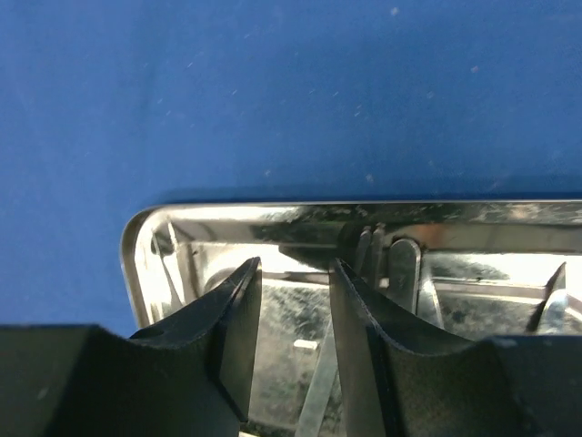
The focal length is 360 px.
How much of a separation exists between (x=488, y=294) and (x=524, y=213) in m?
0.033

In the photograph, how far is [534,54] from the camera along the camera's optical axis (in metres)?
0.104

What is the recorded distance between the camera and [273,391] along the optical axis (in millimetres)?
183

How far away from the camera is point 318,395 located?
0.173 m

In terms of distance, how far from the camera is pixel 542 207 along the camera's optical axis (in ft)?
0.368

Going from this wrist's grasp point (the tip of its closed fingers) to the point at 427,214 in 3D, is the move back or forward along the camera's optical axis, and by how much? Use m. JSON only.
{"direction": "back", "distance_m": 0.023}

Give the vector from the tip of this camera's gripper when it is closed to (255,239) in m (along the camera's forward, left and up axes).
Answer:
(0.011, 0.018, 0.011)

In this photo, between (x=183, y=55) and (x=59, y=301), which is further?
(x=59, y=301)

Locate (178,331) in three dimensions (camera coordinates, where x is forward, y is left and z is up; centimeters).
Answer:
(7.4, 2.5, -2.2)

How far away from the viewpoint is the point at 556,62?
4.05 inches

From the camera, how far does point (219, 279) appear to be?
0.175 m

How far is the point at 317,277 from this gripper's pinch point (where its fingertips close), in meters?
0.012

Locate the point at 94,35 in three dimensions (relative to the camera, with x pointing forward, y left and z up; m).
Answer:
(0.157, 0.091, 0.084)

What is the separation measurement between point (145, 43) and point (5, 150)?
0.122 m

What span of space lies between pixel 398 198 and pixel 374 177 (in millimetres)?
12

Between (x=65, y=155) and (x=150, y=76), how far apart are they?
0.073 meters

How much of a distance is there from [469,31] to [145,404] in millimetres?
126

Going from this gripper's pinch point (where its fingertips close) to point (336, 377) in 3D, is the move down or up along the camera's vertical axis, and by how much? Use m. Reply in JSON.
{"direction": "down", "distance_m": 0.053}

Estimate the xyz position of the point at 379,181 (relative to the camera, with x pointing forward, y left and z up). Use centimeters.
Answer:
(13.2, -3.0, 1.6)

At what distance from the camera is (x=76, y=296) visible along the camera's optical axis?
22.0 centimetres

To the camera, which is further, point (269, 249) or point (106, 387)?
point (269, 249)

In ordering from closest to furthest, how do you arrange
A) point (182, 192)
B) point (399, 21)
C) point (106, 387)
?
point (106, 387)
point (399, 21)
point (182, 192)

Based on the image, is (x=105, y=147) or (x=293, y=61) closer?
(x=293, y=61)

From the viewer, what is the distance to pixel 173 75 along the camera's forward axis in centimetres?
14.9

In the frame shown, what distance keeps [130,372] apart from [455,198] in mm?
115

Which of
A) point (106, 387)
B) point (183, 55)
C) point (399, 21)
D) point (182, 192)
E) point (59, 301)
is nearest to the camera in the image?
point (106, 387)

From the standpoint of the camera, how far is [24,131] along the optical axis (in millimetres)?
193
